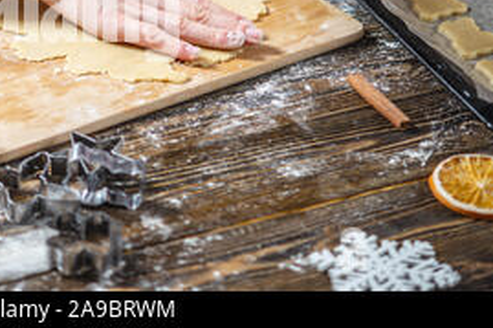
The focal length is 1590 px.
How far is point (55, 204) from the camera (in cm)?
112.8
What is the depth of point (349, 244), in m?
1.111
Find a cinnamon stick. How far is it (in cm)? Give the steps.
Position in the image: (378, 99)
Edges: (349, 76), (405, 123)
Size in the image = √((405 − 349)² + (123 − 76)²) = 73 px
True size ≈ 5.8 cm
Distance = focal length × true size ÷ size in the image = 1590 × 5.8 ÷ 73 = 126.3 cm
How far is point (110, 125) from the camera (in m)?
1.230
